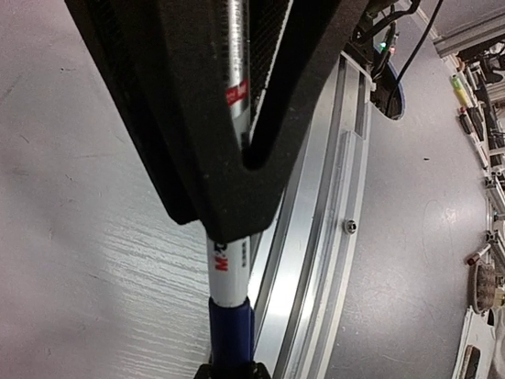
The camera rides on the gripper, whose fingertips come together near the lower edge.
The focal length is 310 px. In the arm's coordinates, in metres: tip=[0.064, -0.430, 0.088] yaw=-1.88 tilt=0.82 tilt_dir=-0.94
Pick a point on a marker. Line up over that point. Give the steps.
Marker: pixel (227, 275)
Spot straight below the gripper: (157, 331)
Error right in the image ≈ -0.017 m (measured parallel to the ground, though from here the point appears right of the landing spot)
Error up in the image ≈ 0.032 m
Image right, in the arm's axes = (cos(yaw), sin(yaw)) = (cos(-1.88), sin(-1.88)) = (-0.304, -0.953)
Image up, in the arm's axes = (-sin(yaw), cos(yaw)) = (0.953, -0.304)
Move = error right · image right + error up · image up = -0.017 · (-0.304, -0.953) + 0.032 · (0.953, -0.304) = (0.036, 0.006) m
Goal = tip + move = (0.064, -0.430) + (0.036, 0.006) = (0.100, -0.424) m
Distance to move = √(0.036² + 0.006²) = 0.036 m
Already lined up (within 0.02 m)? 0.036 ≥ 0.02, so no
